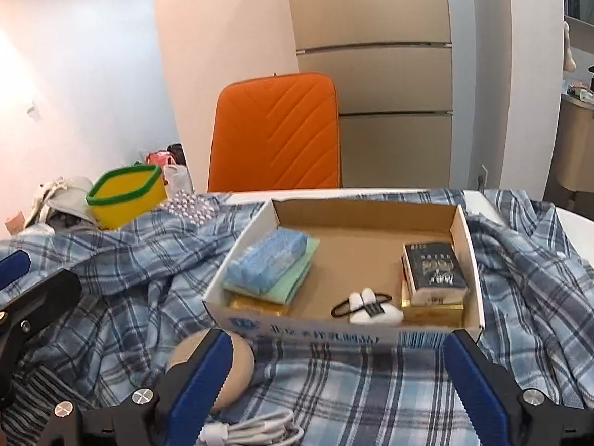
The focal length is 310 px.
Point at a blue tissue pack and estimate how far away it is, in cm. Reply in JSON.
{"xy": [261, 266], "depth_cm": 26.6}
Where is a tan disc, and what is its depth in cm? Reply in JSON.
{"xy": [238, 378], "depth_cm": 22.1}
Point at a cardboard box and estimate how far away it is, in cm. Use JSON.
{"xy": [362, 236], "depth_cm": 38.2}
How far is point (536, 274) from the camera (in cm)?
25.8
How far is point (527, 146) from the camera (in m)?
1.043
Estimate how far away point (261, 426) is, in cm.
19.2
